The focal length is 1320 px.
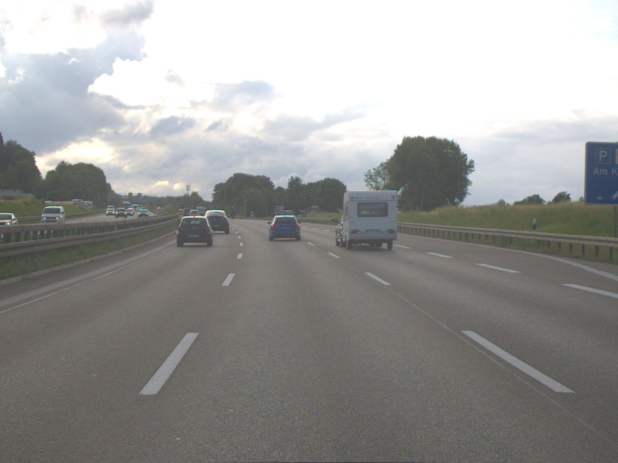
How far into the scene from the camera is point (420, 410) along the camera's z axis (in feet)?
33.8

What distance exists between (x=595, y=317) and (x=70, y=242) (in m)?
23.5

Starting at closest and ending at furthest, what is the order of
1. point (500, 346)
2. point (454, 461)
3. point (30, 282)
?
point (454, 461) → point (500, 346) → point (30, 282)

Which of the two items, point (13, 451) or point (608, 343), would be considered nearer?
point (13, 451)

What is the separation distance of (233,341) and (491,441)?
7.23 m

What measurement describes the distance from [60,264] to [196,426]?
2707 cm

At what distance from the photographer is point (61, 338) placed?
1648cm

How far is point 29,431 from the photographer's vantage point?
9411mm

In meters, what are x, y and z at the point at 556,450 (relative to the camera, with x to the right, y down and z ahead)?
(1.63, 1.43, 8.70)

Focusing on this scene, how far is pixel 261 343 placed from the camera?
1585 cm

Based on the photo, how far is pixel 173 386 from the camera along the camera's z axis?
467 inches

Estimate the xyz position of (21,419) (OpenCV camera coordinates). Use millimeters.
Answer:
(-2162, 1405, 9973)

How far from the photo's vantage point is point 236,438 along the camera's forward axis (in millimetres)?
9100

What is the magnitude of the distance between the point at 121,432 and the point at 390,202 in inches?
1777

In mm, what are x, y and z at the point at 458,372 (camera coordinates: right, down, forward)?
(1449, 1355, 12817)

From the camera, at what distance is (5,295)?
82.9ft

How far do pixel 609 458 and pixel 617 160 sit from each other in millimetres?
45899

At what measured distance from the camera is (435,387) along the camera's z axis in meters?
11.6

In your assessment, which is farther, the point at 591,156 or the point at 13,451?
the point at 591,156

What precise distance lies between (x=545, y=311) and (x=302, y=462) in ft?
42.1

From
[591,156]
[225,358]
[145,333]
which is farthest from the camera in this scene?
[591,156]

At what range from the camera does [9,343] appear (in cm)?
1600

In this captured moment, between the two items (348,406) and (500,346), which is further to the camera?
(500,346)
